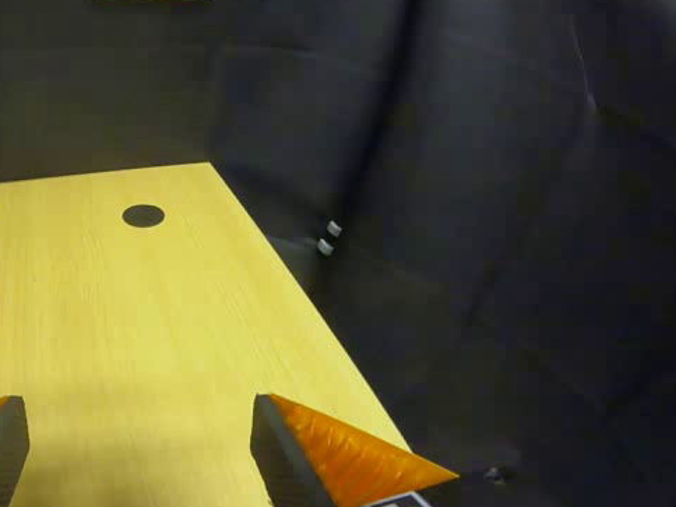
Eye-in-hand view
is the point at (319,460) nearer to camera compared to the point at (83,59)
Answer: Yes
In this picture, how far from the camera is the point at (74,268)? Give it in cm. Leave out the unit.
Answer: 43
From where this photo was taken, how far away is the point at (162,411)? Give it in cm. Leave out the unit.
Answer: 33
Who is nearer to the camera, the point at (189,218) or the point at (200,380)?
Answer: point at (200,380)
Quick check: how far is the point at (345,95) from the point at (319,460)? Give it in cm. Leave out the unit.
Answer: 65
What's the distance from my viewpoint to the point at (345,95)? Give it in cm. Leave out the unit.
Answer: 67
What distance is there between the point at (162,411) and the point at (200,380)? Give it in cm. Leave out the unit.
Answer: 5
